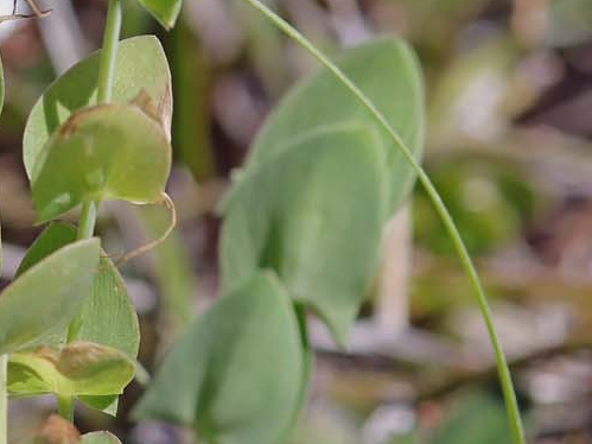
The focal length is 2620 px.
Prompt: Looking at the rounded green leaflet at pixel (x=311, y=221), how wide is it?
Response: 1.8cm

Prompt: Distance of the rounded green leaflet at pixel (x=311, y=221) from the lens?
Response: 30.0cm

Prompt: How far does the plant stem at pixel (x=489, y=330) lie from the point of view of this shot?
Response: 25.9cm

